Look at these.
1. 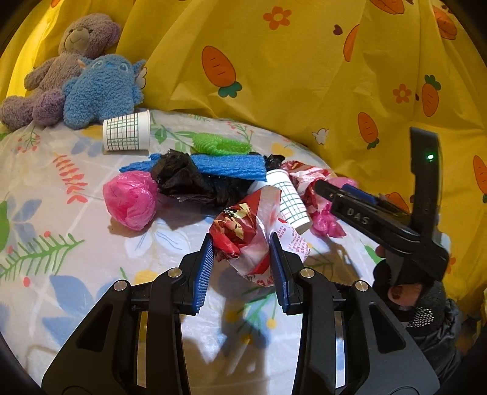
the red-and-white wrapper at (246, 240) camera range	10.8 centimetres
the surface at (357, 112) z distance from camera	50.9 centimetres
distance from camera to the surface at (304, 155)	48.2 centimetres
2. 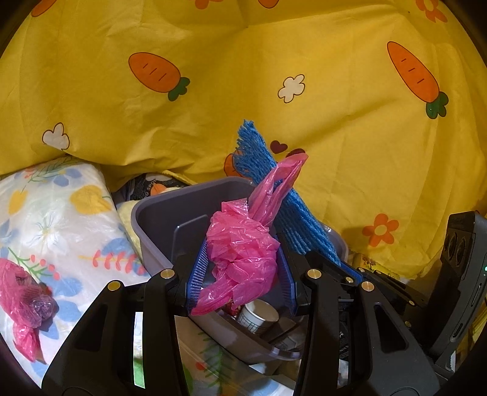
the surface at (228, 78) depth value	39.3 centimetres
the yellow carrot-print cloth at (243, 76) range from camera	37.7 centimetres
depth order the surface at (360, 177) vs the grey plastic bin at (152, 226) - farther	The surface at (360, 177)
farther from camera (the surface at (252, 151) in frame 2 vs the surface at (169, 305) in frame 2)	The surface at (252, 151) in frame 2
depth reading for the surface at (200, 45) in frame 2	31.5 centimetres
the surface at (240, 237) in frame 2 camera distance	10.3 centimetres
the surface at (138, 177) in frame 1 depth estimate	15.0 centimetres
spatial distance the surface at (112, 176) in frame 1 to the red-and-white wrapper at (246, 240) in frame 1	20.7 centimetres
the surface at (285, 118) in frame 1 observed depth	47.9 centimetres
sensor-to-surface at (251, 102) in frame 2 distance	38.7 centimetres
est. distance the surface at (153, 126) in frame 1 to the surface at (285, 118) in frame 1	34.6 centimetres
